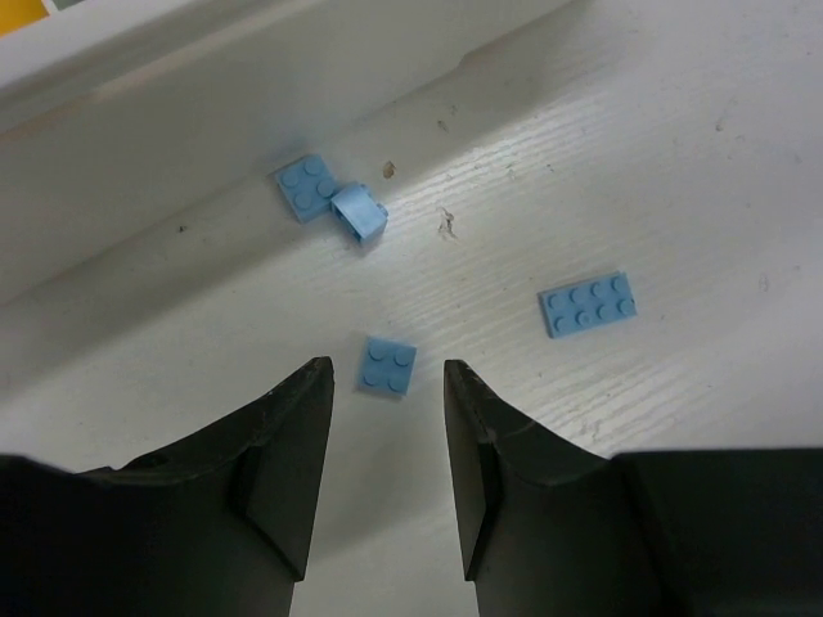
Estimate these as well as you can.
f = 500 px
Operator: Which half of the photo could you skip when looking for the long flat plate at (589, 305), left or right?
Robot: Left
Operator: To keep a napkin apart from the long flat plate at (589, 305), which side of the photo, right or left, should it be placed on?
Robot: Left
